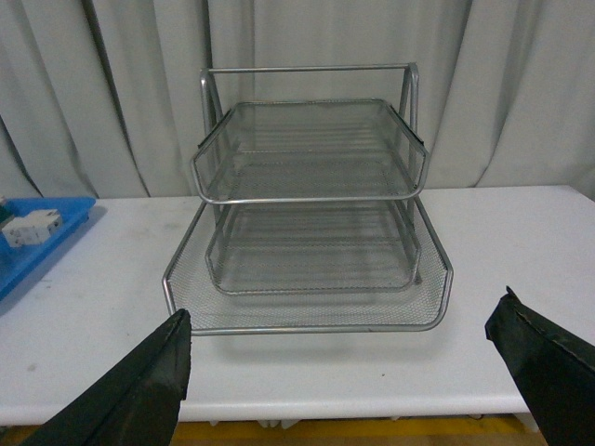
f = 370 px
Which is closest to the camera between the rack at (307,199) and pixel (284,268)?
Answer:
rack at (307,199)
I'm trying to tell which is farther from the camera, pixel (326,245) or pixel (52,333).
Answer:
pixel (326,245)
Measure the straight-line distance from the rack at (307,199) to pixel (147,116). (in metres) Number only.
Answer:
0.427
